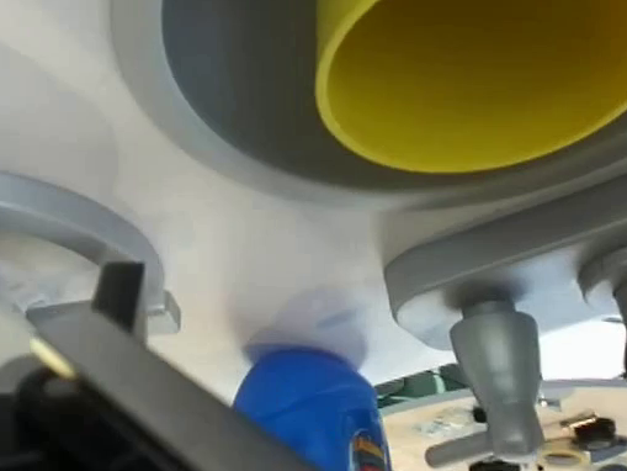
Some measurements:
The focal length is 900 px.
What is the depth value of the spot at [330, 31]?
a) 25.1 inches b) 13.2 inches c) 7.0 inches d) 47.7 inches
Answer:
c) 7.0 inches
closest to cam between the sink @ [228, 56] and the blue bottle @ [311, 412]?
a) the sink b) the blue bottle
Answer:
a) the sink
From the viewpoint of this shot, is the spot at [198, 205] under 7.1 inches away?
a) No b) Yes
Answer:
a) No
